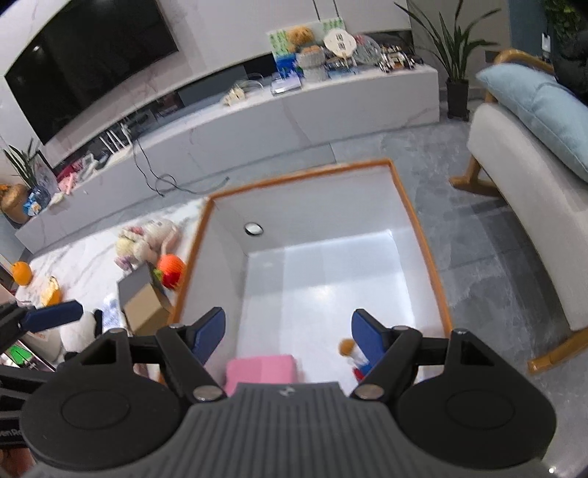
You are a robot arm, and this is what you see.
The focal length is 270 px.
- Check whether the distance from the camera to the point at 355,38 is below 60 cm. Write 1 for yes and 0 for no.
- 0
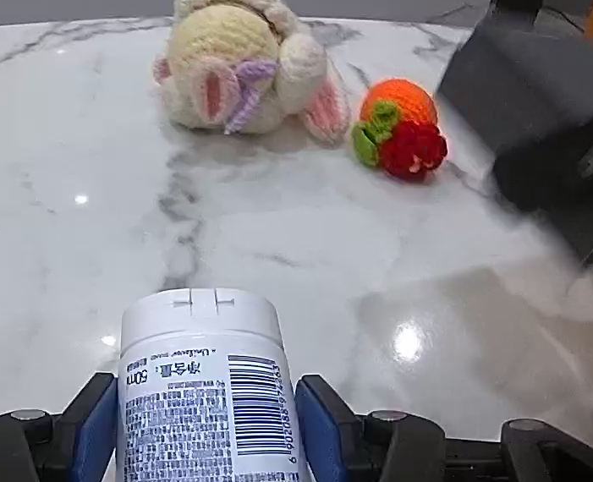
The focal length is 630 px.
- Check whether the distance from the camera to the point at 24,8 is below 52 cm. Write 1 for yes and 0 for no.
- 0
